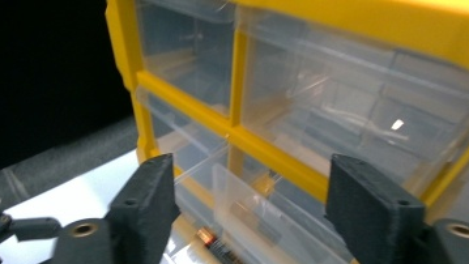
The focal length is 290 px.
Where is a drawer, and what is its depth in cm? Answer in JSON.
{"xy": [349, 96], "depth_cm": 13.3}
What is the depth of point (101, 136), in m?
1.430
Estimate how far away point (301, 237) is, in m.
0.170
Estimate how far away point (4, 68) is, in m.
0.974
